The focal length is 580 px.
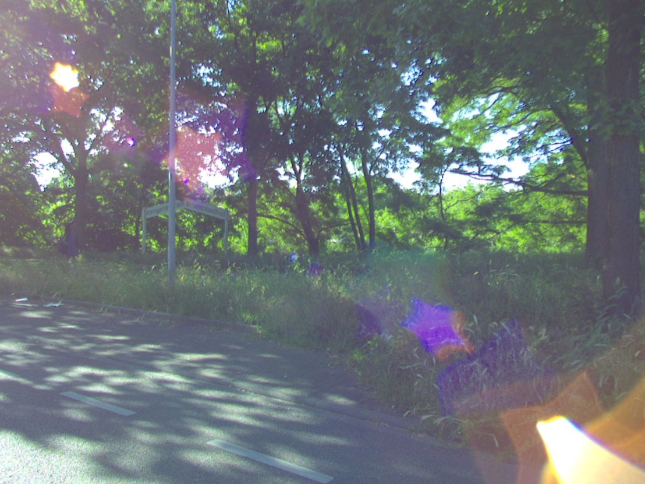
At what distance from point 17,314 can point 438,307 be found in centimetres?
746

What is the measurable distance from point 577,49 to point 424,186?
18999 mm

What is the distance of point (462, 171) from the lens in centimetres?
2184

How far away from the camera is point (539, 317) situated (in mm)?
6141

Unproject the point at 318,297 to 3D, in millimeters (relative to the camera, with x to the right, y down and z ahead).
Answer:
(-65, 711, 7875)

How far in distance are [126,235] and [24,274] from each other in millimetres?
14179

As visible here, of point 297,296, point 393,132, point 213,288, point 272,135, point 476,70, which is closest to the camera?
point 297,296

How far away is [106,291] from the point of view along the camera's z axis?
33.8ft

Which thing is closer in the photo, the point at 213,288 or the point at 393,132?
the point at 213,288

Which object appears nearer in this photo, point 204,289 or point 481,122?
point 204,289

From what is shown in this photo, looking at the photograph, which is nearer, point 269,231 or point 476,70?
point 476,70

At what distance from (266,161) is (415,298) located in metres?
8.31

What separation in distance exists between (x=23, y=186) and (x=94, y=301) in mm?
26149

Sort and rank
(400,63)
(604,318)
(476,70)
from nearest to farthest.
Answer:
1. (400,63)
2. (604,318)
3. (476,70)

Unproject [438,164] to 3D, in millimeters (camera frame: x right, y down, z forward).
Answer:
(4125, -2757, 21824)

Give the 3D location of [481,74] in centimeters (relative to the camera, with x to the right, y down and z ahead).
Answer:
(219, -229, 843)

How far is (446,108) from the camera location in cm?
2745

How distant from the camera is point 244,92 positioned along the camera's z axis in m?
14.8

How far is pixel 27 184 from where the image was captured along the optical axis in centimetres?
3185

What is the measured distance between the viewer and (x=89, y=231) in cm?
2552

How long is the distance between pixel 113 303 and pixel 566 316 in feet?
24.1

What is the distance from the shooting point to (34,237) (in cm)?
3064

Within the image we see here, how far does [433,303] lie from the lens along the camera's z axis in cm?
648
